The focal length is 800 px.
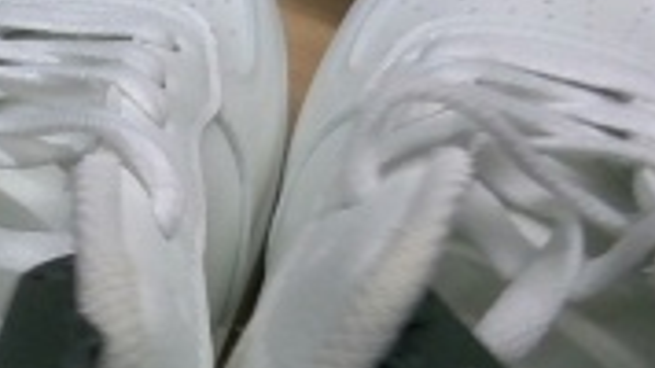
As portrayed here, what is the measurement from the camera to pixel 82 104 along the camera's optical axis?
13.3cm

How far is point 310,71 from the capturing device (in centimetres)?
26.1

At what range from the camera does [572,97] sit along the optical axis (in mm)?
154

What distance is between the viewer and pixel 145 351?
0.09 meters

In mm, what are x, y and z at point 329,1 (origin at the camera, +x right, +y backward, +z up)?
(-1, -283, 60)

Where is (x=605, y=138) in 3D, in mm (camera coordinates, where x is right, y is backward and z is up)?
(42, -137, 6)

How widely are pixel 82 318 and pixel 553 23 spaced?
0.14m

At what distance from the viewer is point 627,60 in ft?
0.59

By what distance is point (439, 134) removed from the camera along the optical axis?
140 millimetres

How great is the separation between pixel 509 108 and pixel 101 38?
0.248 ft

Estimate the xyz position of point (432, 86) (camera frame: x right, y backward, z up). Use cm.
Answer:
(1.7, -14.8, 1.6)

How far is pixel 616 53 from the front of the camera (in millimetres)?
183

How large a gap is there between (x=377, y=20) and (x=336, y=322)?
11.9cm

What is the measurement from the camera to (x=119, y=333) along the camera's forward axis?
0.278ft

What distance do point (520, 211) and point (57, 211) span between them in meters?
0.07

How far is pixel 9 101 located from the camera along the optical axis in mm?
128
